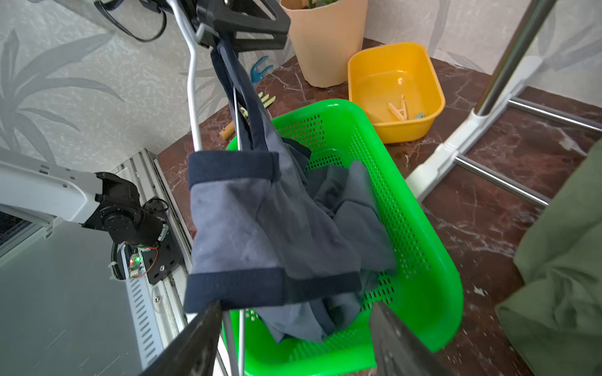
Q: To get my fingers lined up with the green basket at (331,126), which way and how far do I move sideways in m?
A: 0.07 right
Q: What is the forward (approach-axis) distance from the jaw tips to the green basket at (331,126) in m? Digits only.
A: 0.37
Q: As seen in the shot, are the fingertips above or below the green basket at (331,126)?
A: below
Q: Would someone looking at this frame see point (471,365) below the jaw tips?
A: yes
